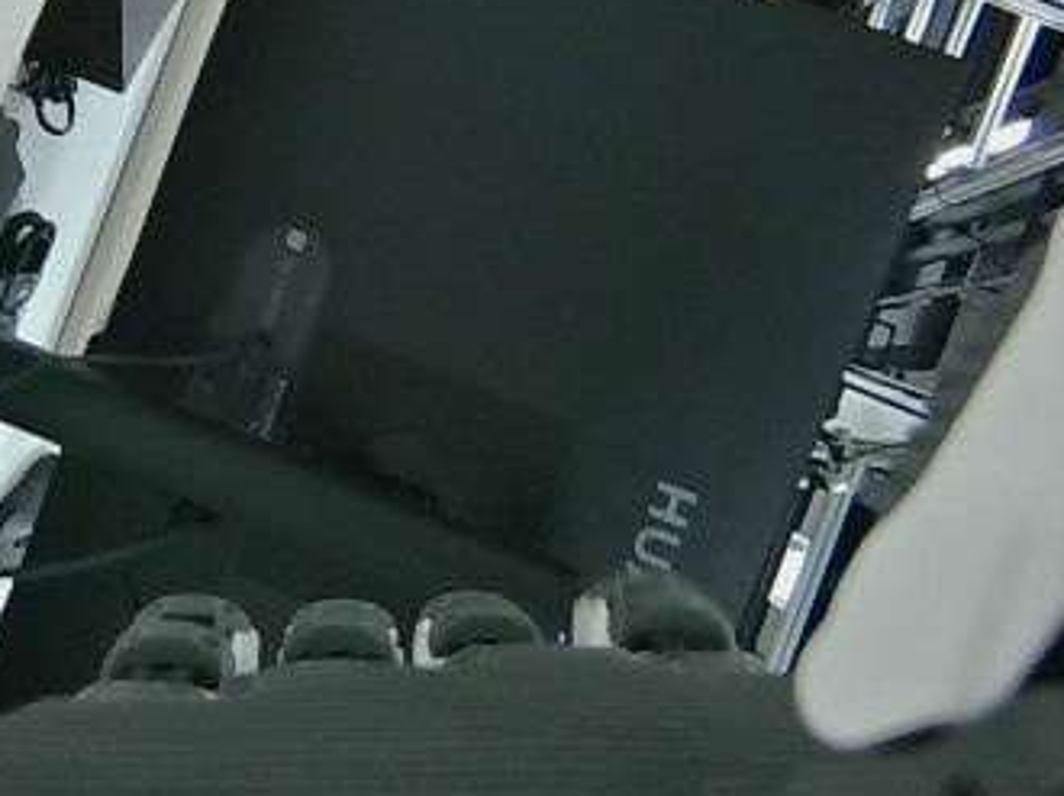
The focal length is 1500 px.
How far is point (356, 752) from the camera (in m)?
0.091
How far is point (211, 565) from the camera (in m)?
0.685
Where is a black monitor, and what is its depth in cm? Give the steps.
Pixel: (565, 191)
Opposite edges: (191, 99), (853, 353)
Size in the image = sqrt((853 - 191)^2 + (353 - 99)^2) = 709 px
True size: about 31.4 cm
Distance from the camera = focal length * true size / size in the image = 1500 * 31.4 / 709 = 66.4 cm
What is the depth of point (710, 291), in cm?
64.7
